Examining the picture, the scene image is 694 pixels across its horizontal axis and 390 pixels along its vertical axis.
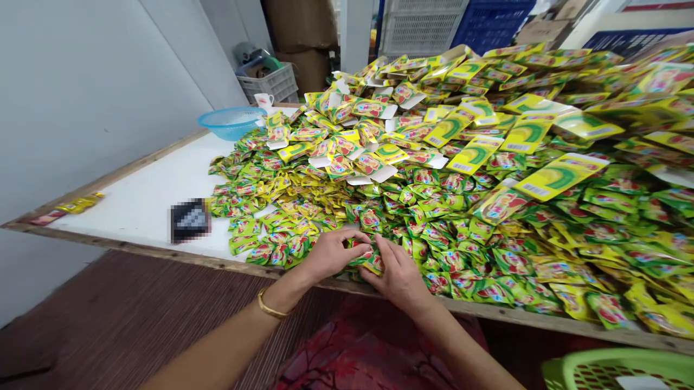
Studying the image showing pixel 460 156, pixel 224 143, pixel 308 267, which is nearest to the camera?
pixel 308 267

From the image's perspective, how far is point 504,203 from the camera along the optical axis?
0.338 meters

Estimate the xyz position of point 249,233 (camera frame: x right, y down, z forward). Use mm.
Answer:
(-219, 118, 404)

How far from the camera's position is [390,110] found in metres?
0.483

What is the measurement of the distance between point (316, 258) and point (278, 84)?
1.963 m

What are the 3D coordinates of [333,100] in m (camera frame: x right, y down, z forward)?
(-0.023, -0.366, 0.490)

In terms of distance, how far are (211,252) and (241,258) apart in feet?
0.244

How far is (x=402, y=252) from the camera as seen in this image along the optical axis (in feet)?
0.906

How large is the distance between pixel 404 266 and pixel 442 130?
0.415 metres

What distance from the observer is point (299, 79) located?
1.899 metres

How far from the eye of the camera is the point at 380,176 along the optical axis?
1.262 ft

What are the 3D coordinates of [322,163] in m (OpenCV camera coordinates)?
(-0.046, -0.104, 0.407)

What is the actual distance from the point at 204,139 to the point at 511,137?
1.065 m

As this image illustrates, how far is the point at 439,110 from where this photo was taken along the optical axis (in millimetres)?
446

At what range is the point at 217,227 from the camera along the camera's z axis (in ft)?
1.372

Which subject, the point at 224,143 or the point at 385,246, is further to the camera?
the point at 224,143

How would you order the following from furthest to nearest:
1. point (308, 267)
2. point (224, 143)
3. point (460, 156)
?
point (224, 143) → point (460, 156) → point (308, 267)

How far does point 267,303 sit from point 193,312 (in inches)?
40.80

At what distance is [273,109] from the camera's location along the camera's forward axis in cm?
106.3

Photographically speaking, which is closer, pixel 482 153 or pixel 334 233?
pixel 334 233

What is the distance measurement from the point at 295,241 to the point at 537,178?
49.9 cm

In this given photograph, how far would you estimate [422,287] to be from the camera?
0.244m

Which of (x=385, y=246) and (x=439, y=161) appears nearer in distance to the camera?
(x=385, y=246)
